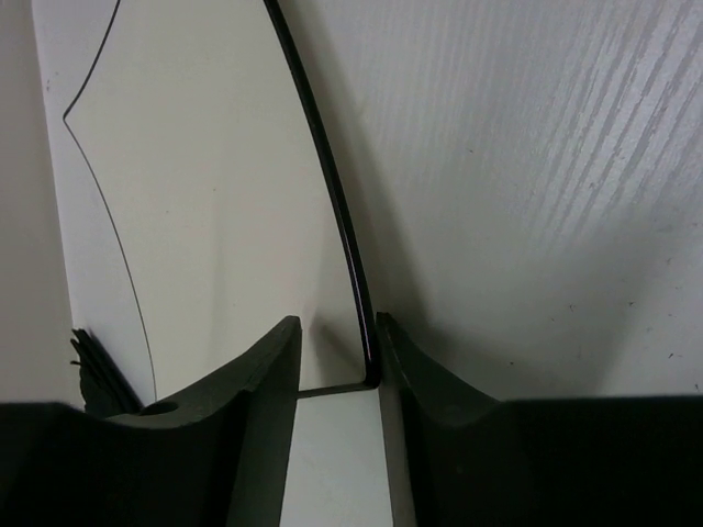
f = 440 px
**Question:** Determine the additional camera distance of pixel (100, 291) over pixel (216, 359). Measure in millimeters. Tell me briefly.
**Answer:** Close to 164 millimetres.

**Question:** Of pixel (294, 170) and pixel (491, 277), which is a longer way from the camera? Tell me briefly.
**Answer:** I think pixel (294, 170).

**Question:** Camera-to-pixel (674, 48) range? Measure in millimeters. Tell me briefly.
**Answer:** The camera is 83 millimetres from pixel (674, 48).

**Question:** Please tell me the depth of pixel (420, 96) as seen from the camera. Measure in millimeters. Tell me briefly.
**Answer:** It's about 126 millimetres away.

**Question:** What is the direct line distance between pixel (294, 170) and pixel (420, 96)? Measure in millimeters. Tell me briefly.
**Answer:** approx 64 millimetres

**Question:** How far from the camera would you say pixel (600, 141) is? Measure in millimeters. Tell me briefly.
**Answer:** The depth is 95 millimetres.

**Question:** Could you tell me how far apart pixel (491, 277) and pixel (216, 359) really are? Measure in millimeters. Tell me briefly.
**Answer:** Around 190 millimetres, point to point.

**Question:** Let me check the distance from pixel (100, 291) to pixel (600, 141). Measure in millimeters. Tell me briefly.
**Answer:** Somewhere around 449 millimetres.

